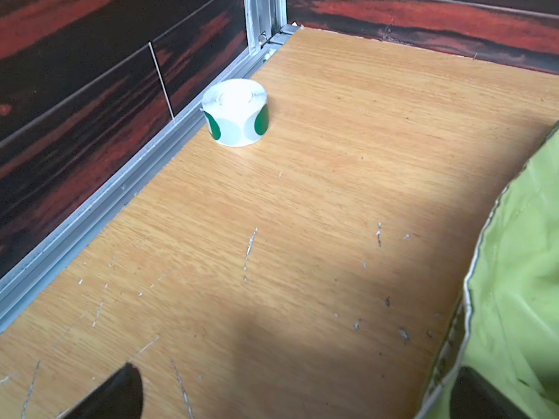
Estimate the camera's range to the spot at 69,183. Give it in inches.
11.1 in.
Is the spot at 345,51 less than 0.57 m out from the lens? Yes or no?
Yes.
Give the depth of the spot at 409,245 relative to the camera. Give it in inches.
7.9 in.
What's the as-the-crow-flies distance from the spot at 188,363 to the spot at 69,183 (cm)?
20.1 cm.
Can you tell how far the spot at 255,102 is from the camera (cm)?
25.8 cm.
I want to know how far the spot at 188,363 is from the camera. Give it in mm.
168 mm.
